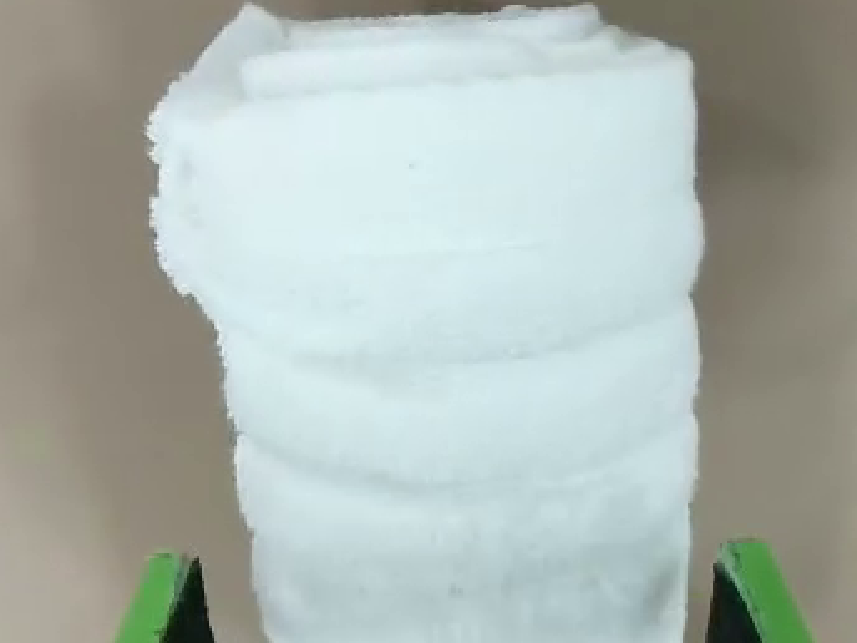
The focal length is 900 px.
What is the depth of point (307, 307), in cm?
11.7
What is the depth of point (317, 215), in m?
0.113
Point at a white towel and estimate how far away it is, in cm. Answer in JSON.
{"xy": [452, 452], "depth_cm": 12.3}
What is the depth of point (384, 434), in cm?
12.3
